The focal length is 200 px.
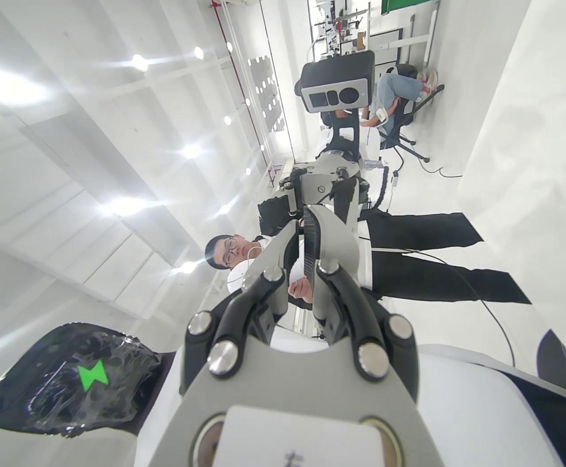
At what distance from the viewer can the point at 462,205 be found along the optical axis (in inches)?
19.48

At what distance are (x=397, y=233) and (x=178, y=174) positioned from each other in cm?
444.7

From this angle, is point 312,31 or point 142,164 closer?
point 142,164

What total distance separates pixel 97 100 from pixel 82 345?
4256 mm

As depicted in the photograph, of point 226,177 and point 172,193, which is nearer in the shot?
point 172,193

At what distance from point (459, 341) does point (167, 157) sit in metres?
4.983

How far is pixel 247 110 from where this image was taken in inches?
238.56

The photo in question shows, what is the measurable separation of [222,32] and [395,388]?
7541 millimetres

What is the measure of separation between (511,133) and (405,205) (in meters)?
2.786

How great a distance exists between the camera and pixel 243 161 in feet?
19.278

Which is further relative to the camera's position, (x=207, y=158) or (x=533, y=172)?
(x=207, y=158)

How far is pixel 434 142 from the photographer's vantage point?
6.544 feet

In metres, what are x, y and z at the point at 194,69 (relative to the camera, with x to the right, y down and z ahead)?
(-2.341, -3.312, 4.396)

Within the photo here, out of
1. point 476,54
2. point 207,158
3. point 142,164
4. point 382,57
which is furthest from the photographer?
point 207,158

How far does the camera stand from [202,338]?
0.067m

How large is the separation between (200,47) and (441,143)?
5766mm

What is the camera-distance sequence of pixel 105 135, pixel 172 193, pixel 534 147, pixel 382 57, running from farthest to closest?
1. pixel 172 193
2. pixel 105 135
3. pixel 382 57
4. pixel 534 147

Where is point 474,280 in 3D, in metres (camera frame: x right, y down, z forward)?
(0.729, 0.258, 0.825)

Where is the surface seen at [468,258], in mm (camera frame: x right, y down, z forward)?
(1242, 291, 1449)

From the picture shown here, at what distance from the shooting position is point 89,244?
3.000m

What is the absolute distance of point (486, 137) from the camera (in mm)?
404

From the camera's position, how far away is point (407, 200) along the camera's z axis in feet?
9.226

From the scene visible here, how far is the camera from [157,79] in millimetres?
3737
